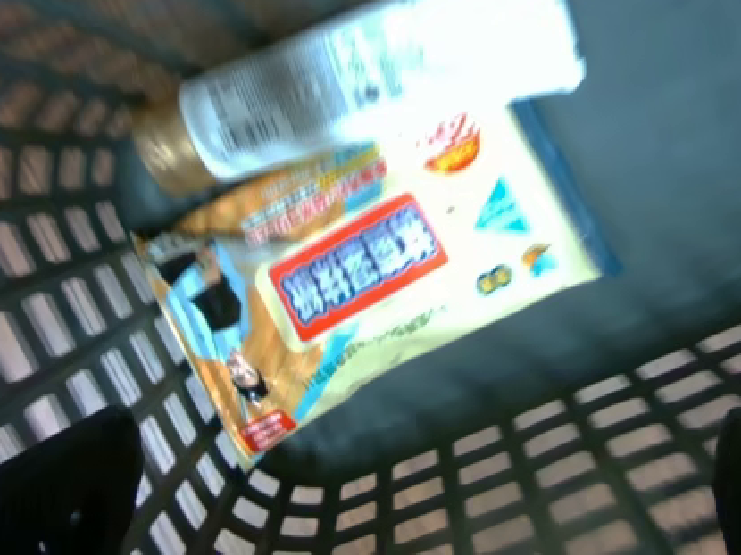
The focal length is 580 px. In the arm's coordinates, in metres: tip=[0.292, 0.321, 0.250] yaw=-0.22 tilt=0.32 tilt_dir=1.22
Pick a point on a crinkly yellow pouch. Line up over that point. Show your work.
Crinkly yellow pouch: at (377, 248)
Spot straight below the gripper: (400, 250)
Error right in the picture ~ -0.011 m
Error up in the picture ~ 0.001 m
Picture right, in the arm's axes = (cos(yaw), sin(yaw)) = (cos(-0.22), sin(-0.22)) = (0.976, -0.218)
Picture up, in the arm's axes = (-sin(yaw), cos(yaw)) = (0.218, 0.976)
Move = error right * picture right + error up * picture up = -0.011 * (0.976, -0.218) + 0.001 * (0.218, 0.976) = (-0.011, 0.003) m
Goal = tip + move = (0.292, 0.321) + (-0.011, 0.003) = (0.281, 0.324) m
Length of the move = sqrt((-0.011)**2 + 0.003**2) = 0.011 m
Lined up before the move (within 0.02 m)? 0.011 < 0.02, so yes
